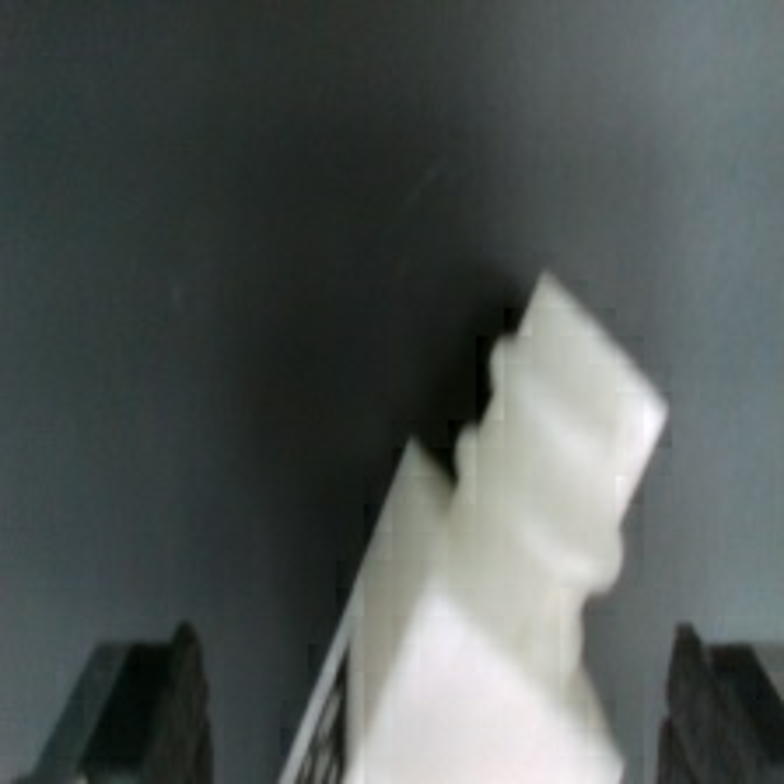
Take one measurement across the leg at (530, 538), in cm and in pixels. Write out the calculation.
Real span ≈ 3.8 cm
Edges: (380, 520), (619, 550)
Apparent span = √((619 − 380)² + (550 − 520)²) = 241 px
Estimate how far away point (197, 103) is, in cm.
8.6
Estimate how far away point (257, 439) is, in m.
0.094
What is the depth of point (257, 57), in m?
0.085
